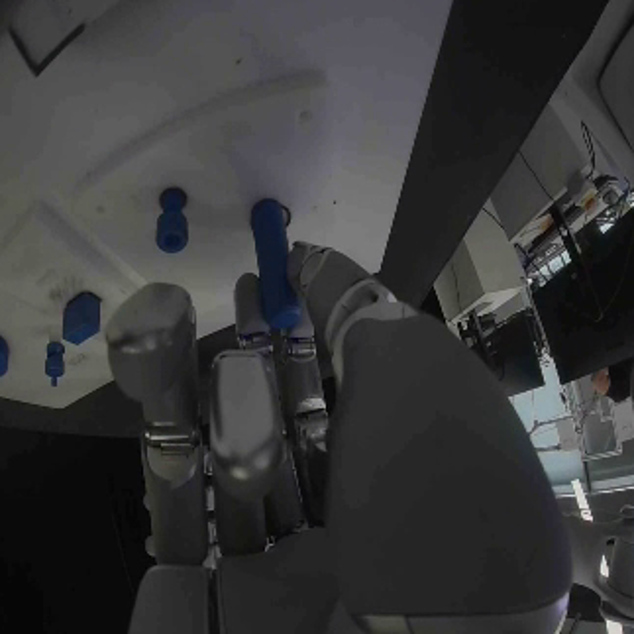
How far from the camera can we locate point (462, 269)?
4.542 ft

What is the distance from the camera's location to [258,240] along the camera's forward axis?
126 mm

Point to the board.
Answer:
(181, 57)

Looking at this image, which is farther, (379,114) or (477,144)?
(477,144)

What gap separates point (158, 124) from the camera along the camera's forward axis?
82 millimetres

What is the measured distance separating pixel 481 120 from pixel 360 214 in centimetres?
8.9

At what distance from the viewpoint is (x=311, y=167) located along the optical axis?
122 millimetres

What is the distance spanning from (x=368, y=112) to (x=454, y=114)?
0.05 metres

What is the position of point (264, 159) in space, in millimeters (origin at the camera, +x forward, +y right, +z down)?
(109, -24, -55)

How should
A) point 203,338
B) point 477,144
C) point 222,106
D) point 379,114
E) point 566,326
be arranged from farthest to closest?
point 566,326 → point 203,338 → point 477,144 → point 379,114 → point 222,106

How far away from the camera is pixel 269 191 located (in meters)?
0.12

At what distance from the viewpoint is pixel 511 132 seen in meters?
0.13

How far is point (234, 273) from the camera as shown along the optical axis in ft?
0.56

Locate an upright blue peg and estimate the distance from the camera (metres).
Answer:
[273,258], 0.128 metres

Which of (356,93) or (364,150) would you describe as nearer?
(356,93)

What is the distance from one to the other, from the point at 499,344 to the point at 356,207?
66.62 inches

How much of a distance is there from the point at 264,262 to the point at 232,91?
64mm

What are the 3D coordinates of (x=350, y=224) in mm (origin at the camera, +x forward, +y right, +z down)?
(172, 21, -49)

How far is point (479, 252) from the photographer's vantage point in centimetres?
132.8
